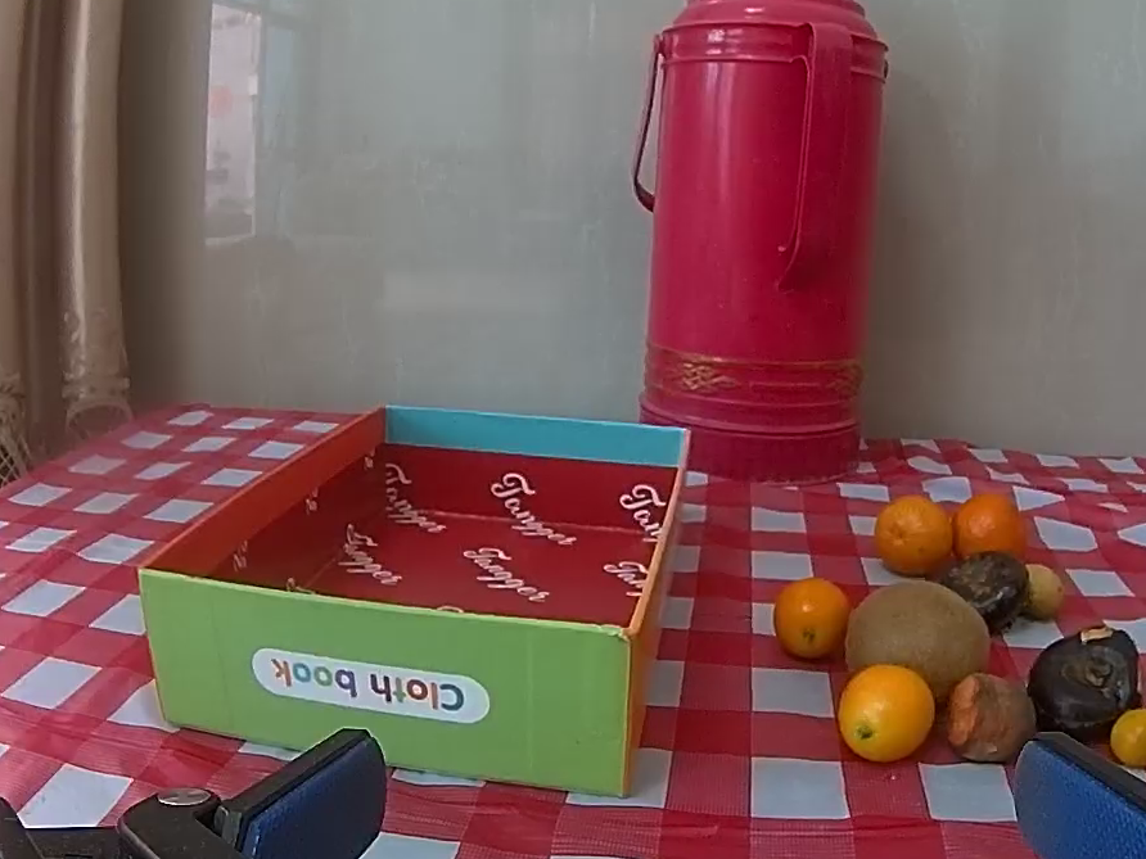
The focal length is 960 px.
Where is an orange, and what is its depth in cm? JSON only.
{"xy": [885, 708], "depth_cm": 28.0}
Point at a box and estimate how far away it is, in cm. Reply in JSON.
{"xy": [493, 627], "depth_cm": 24.3}
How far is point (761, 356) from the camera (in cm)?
53.0
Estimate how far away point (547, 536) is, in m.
0.444
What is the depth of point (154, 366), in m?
0.686
